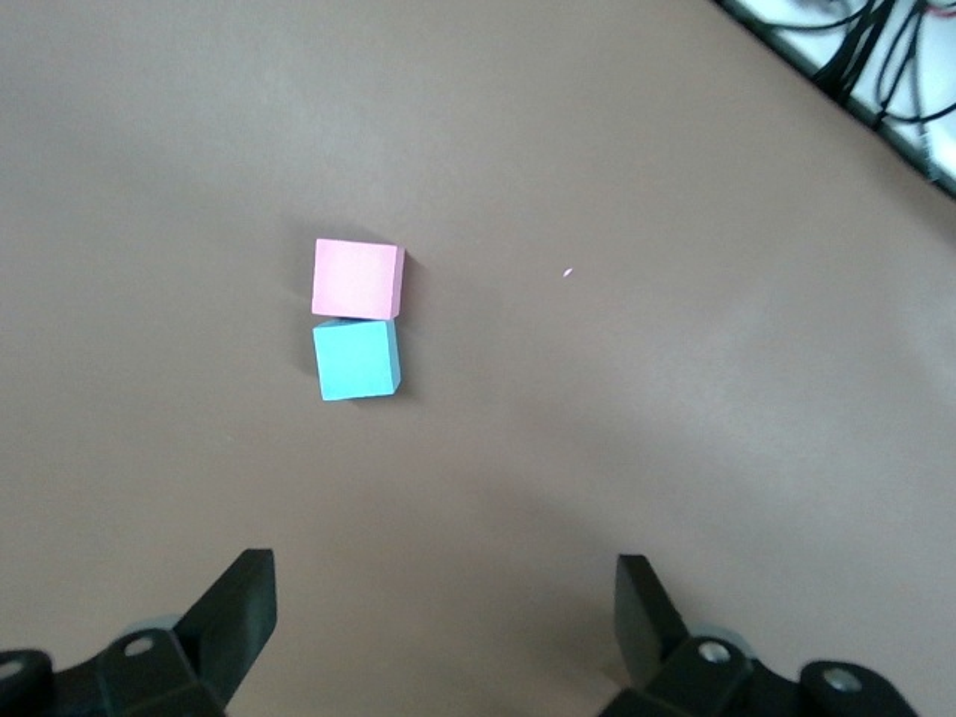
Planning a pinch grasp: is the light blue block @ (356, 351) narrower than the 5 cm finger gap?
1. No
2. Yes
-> 1.
